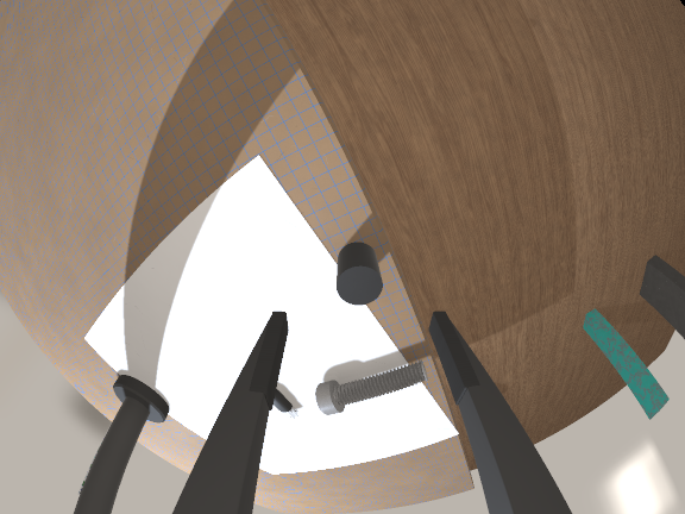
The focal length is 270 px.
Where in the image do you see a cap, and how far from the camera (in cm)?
(358,274), 14.0 cm

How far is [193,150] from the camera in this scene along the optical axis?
0.452 ft

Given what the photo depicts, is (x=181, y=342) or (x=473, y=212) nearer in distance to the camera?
(x=181, y=342)

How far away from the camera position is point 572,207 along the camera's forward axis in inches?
42.36

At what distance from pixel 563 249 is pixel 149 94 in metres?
1.774

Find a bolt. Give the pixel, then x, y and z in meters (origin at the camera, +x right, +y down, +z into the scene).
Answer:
[366, 388], at (0.020, 0.108, 0.201)

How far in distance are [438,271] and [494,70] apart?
99.1 centimetres

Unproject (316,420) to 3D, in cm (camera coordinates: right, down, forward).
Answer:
(-2.9, 18.5, 26.3)

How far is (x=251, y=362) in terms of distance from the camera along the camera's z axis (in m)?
0.082

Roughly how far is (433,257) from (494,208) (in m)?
0.381

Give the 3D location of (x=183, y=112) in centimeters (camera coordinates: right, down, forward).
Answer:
(-9.6, -8.9, 12.6)

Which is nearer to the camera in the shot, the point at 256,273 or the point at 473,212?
the point at 256,273

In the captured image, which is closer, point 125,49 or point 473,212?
point 125,49

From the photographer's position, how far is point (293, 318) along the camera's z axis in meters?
0.193

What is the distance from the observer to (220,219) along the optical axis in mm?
158

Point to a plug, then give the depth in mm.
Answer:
[284, 405], 232 mm

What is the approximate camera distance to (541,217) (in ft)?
3.648

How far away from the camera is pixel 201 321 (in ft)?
0.649

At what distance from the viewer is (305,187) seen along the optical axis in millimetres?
150

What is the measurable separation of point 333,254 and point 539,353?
222.2 centimetres
